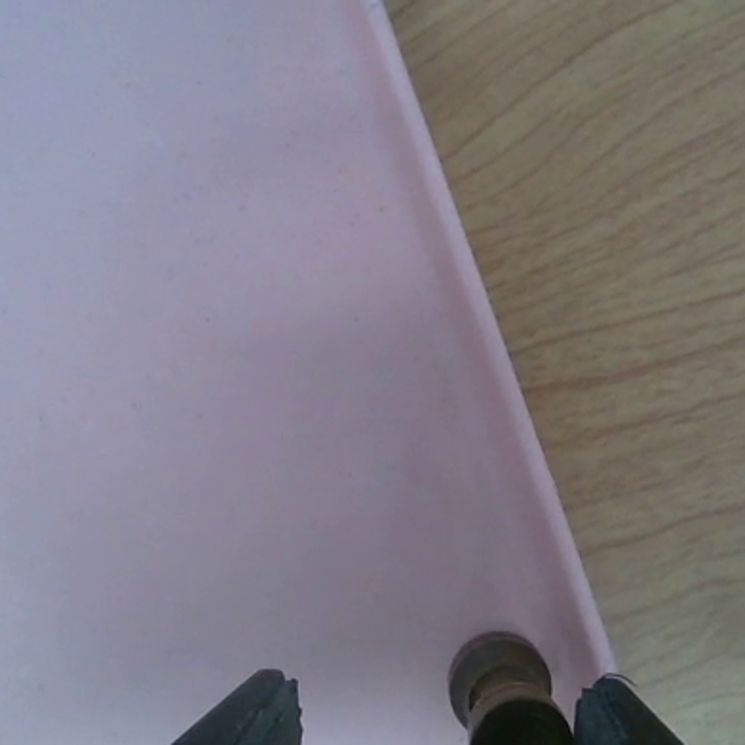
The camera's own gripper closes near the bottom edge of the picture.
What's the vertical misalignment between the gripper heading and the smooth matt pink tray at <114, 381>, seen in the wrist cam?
29 millimetres up
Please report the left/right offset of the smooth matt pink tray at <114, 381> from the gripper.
56 millimetres left
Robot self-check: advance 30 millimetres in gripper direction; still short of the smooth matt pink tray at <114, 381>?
yep
